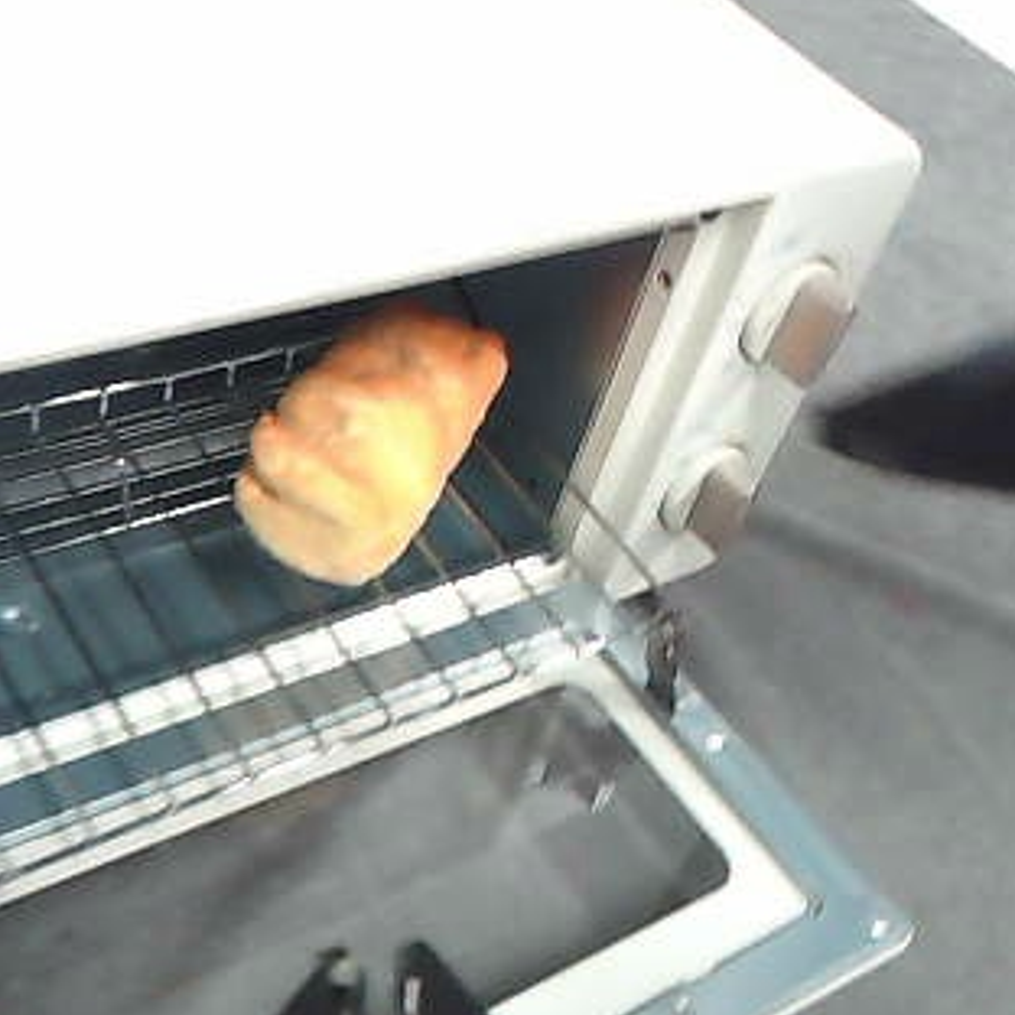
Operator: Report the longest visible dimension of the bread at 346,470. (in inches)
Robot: 3.6
